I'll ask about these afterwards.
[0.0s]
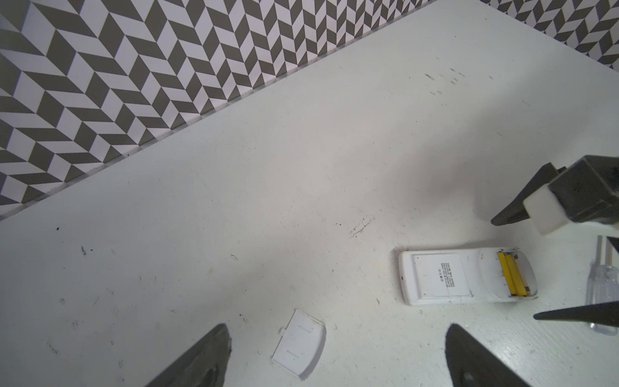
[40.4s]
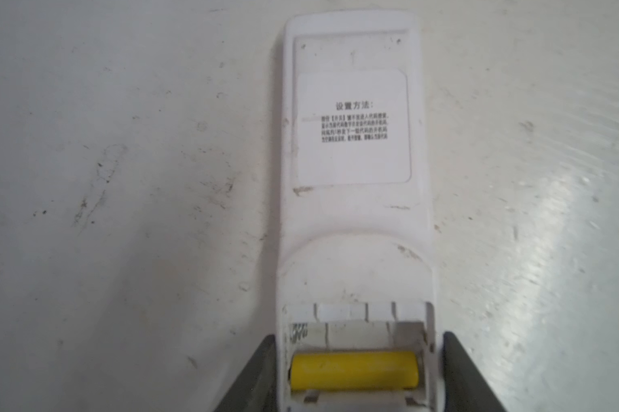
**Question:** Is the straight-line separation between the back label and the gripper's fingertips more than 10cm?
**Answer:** Nope

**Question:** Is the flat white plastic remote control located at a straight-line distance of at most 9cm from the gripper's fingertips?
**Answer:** Yep

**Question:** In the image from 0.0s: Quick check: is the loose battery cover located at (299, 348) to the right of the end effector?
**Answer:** Nope

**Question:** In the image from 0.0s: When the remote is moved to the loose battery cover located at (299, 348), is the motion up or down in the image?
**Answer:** down

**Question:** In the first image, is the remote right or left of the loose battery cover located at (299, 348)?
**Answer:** right

